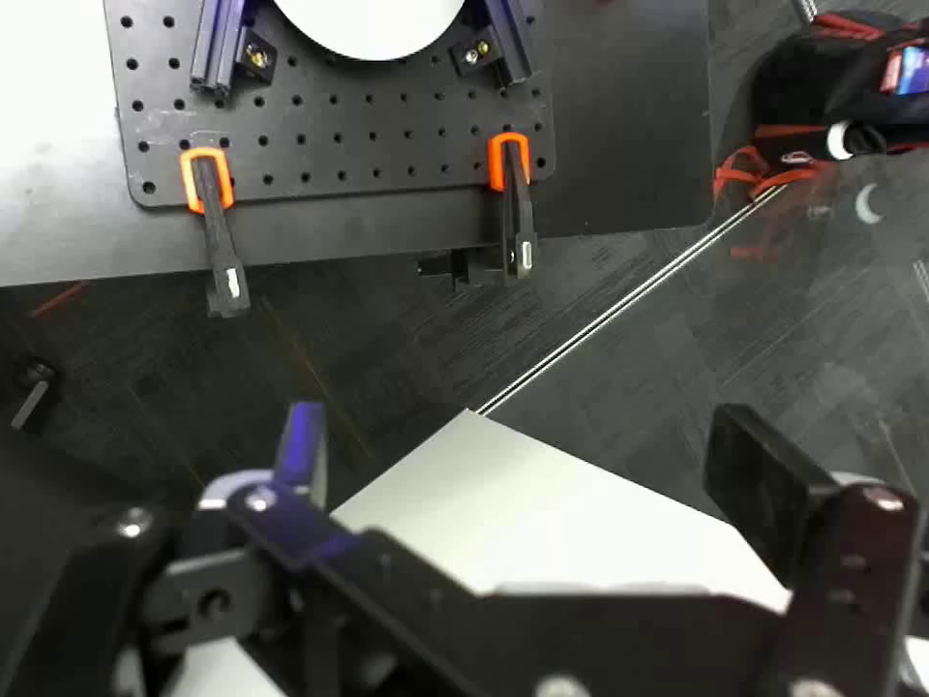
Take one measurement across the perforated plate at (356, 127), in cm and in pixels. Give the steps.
Physical size: about 30.0 cm
Edge pixels: (118, 104), (547, 76)
Size in pixels = sqrt((547 - 118)^2 + (104 - 76)^2) = 430 px
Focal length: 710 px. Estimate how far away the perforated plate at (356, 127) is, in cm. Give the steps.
Distance from the camera = focal length * physical size / size in pixels = 710 * 30.0 / 430 = 49.5 cm
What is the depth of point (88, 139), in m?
0.45
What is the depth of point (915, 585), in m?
0.09
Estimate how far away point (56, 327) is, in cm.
133.6
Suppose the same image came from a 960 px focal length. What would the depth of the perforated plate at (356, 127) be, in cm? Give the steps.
Distance from the camera = focal length * physical size / size in pixels = 960 * 30.0 / 430 = 67.0 cm
